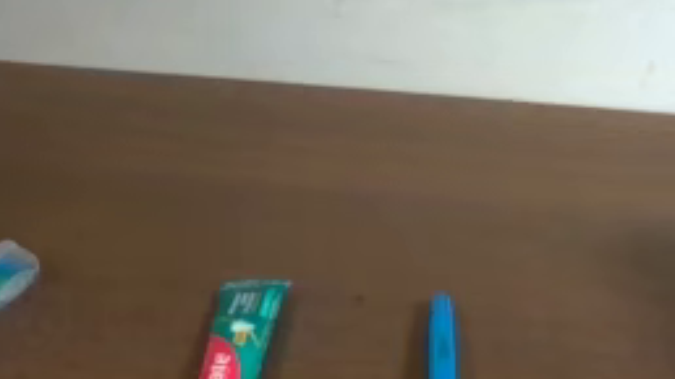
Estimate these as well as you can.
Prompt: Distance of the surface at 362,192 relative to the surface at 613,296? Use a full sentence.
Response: The surface at 613,296 and the surface at 362,192 are 15.5 centimetres apart.

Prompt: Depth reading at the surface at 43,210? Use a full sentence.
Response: The range from the camera to the surface at 43,210 is 46.6 centimetres.

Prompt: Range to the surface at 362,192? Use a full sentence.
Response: Relative to the camera, the surface at 362,192 sits at a depth of 49.8 centimetres.

